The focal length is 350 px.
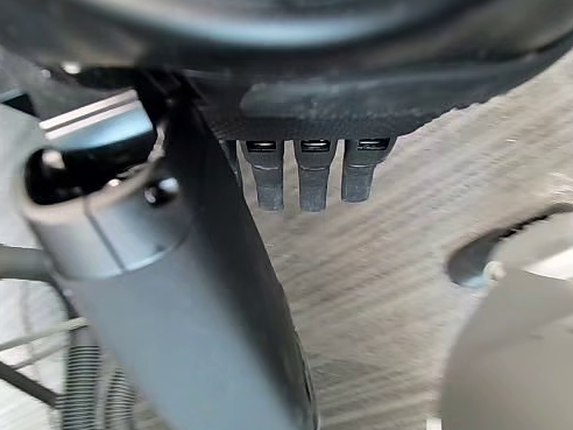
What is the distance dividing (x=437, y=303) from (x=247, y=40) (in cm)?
63.9

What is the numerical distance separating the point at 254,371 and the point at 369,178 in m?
0.11

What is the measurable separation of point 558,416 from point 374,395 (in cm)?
58.9

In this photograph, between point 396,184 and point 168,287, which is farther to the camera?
point 396,184

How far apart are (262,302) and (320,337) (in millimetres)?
684

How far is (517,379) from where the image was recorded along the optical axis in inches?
5.83

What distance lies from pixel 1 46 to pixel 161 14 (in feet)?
0.09

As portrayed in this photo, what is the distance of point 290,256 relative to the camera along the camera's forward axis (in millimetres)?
751

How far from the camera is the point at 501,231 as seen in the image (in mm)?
558

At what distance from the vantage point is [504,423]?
14.0 centimetres

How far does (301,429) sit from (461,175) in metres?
0.60

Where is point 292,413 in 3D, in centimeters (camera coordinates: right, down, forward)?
(0.1, 4.5, 7.8)

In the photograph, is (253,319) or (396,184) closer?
(253,319)

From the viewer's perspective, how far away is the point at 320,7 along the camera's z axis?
46mm

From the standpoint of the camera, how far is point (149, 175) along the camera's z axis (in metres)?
0.05

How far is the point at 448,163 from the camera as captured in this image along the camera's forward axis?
1.973ft

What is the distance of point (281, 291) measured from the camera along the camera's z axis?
3.21 inches

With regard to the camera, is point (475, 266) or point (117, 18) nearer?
point (117, 18)

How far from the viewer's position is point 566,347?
146 millimetres

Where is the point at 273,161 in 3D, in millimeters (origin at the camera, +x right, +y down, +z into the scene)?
(-6, -22, 143)

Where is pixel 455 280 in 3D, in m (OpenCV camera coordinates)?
(0.284, 0.110, 0.586)
